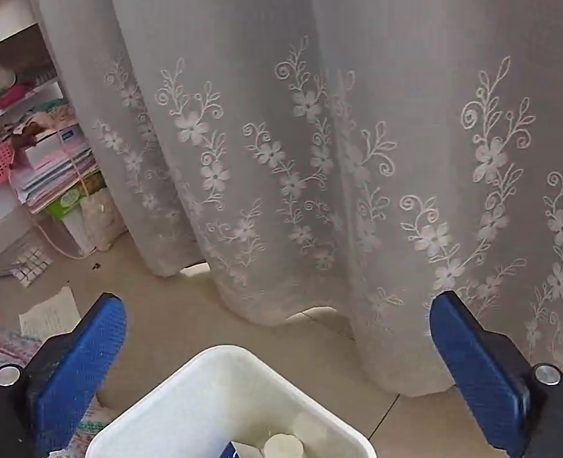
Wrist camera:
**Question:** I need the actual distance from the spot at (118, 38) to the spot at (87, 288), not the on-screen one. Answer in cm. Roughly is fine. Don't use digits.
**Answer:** sixty-four centimetres

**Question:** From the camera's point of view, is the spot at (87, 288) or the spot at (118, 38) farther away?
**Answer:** the spot at (87, 288)

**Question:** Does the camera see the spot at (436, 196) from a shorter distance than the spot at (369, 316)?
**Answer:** yes

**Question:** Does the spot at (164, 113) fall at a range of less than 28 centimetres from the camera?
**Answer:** no

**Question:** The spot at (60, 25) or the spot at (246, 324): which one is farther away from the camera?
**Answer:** the spot at (246, 324)

